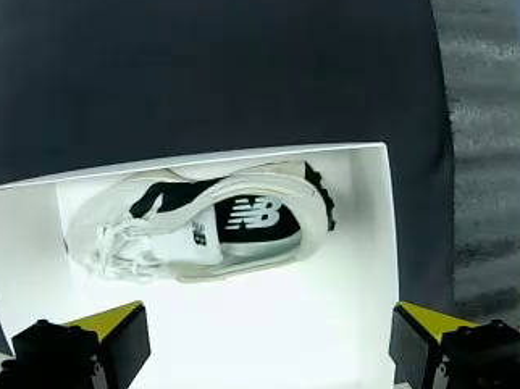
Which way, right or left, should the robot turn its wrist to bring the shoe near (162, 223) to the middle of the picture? left
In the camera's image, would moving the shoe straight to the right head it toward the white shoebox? yes
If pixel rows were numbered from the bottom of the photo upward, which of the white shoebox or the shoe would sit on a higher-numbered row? the shoe
